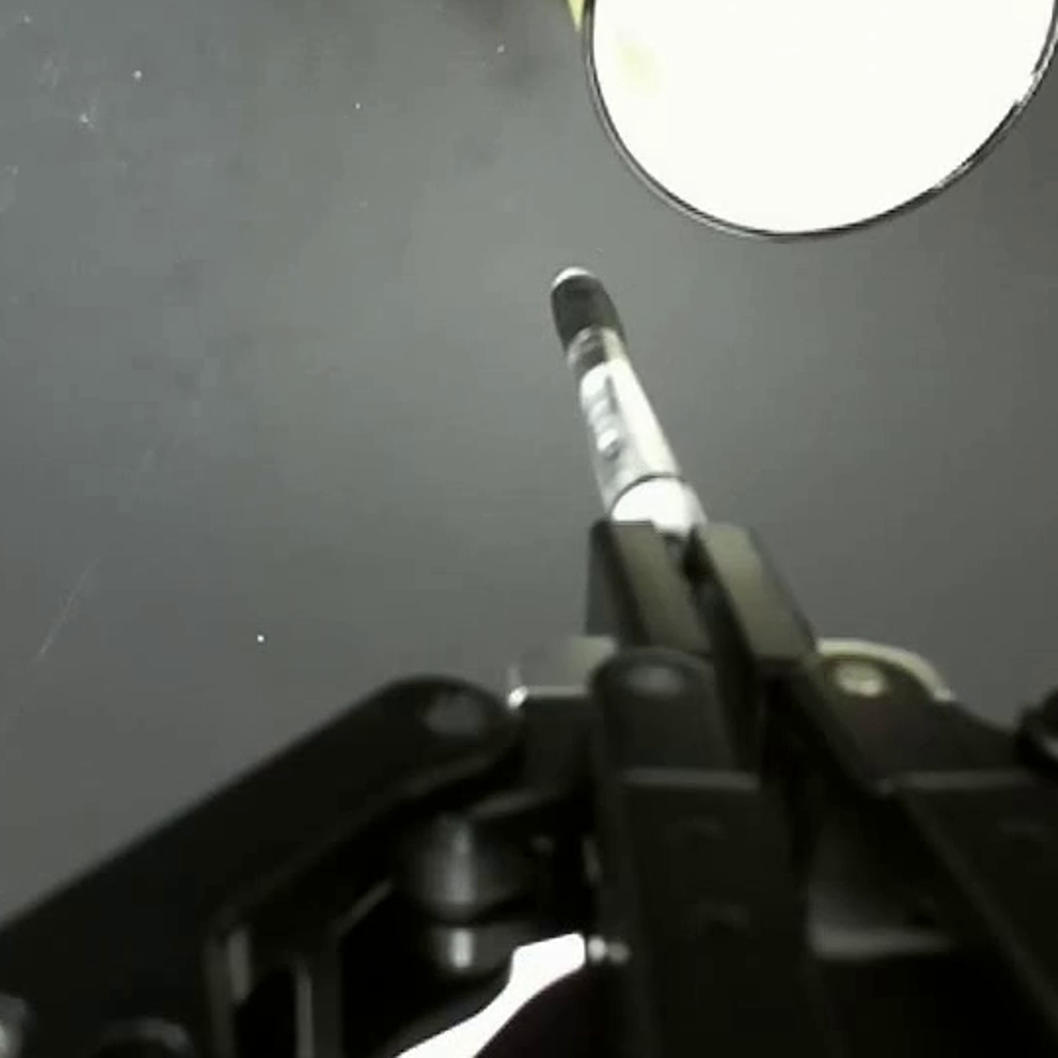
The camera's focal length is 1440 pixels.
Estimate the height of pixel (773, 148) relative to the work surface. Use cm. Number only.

8.7

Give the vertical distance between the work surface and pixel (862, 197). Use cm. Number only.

9.2

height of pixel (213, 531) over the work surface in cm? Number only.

0.0

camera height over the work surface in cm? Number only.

38.3

